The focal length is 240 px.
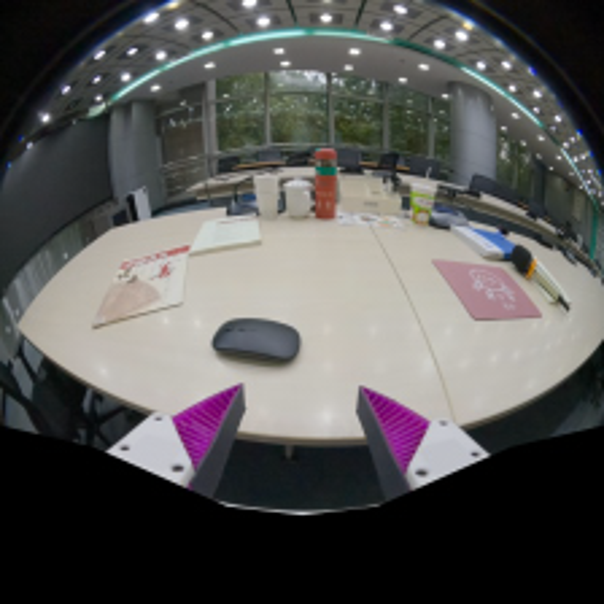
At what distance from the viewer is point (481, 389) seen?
0.213 m

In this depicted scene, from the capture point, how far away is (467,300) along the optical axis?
13.97 inches

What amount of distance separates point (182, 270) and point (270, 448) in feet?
2.637

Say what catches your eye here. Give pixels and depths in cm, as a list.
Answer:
- pale table (324, 284): 40.3 cm
- reddish mat (486, 289): 38.3 cm
- mouse (257, 341): 27.8 cm

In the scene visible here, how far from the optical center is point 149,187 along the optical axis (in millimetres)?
3890

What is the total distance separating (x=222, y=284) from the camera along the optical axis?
41.3 cm

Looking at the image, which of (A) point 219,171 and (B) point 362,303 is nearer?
(B) point 362,303

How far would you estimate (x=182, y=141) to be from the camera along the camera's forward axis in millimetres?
3918

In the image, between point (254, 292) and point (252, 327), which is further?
point (254, 292)

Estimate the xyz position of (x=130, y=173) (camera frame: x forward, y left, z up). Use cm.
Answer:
(310.5, 334.6, 248.0)

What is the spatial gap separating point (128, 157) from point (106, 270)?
4511mm

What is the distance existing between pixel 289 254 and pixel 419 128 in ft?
19.996

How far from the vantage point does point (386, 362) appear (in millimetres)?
265

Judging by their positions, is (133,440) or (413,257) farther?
(413,257)

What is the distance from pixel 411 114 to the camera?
3.774 metres

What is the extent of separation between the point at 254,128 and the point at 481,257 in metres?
5.328

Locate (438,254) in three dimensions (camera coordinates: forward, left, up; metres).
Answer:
(0.509, -0.337, 0.115)

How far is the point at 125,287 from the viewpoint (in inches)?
16.31
